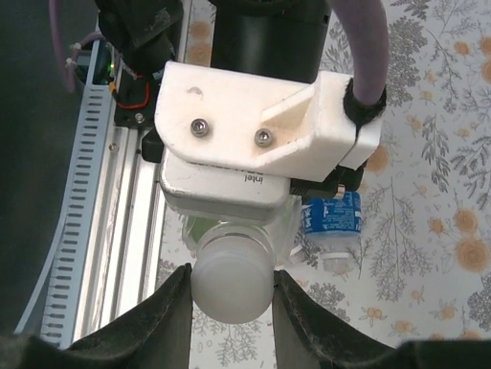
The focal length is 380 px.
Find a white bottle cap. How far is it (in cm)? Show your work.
Pixel: (233, 272)
Edge pixels: (231, 323), (234, 233)
Size in the image = sqrt((234 - 231)^2 + (323 - 233)^2) = 90 px
True size ≈ 3.5 cm
Depth = focal length * true size / size in the image = 380 * 3.5 / 90 = 14.8 cm
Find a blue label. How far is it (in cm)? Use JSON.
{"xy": [324, 216], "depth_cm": 40.6}
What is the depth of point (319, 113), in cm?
9.3
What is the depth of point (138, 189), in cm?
47.7
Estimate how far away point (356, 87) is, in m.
0.086
